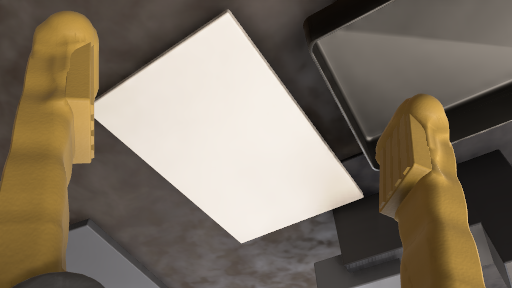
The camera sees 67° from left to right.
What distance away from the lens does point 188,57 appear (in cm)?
38.0

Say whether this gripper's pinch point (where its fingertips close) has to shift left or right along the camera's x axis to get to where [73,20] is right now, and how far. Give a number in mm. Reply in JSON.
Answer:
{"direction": "left", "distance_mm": 50}

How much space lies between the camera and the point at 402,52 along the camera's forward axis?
0.39m

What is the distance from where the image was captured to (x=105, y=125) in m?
0.44

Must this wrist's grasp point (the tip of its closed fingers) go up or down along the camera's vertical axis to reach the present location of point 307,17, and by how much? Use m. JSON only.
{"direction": "up", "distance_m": 0.101}

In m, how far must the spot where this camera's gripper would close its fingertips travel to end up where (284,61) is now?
0.28

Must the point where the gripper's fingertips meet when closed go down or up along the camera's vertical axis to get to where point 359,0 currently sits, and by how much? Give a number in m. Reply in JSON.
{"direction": "up", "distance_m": 0.105}

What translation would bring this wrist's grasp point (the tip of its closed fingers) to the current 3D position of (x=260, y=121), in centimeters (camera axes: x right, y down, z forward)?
(0.6, -0.6, 29.5)

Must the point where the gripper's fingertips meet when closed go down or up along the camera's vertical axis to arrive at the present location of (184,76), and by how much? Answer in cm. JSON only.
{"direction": "up", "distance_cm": 5.0}

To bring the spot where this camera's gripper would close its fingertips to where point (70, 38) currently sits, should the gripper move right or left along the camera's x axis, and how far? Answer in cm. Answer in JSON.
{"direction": "left", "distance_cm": 5.0}

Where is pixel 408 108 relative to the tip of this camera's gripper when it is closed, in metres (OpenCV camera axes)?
(0.052, 0.007, -0.005)

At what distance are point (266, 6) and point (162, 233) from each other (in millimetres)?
378

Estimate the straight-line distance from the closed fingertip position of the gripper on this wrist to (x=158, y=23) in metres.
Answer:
0.28

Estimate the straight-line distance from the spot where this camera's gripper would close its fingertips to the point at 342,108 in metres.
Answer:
0.26

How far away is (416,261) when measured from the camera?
0.303ft

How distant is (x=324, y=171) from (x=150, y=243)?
0.30 meters

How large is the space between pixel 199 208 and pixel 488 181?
1.207 feet

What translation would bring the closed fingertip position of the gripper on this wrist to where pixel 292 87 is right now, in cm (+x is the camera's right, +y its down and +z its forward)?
(4.1, -4.3, 28.7)

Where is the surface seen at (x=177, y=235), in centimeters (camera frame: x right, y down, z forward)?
(-12.0, 14.0, 58.9)

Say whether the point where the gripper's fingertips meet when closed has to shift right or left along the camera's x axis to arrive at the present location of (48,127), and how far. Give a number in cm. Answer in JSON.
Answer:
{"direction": "left", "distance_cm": 4.4}
